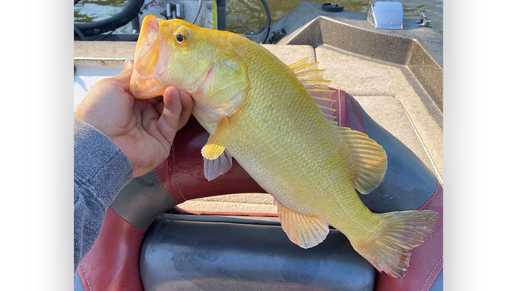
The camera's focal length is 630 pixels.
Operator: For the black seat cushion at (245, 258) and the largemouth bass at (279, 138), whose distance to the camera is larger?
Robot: the black seat cushion
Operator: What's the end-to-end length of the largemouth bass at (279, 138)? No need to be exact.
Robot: ~406 mm
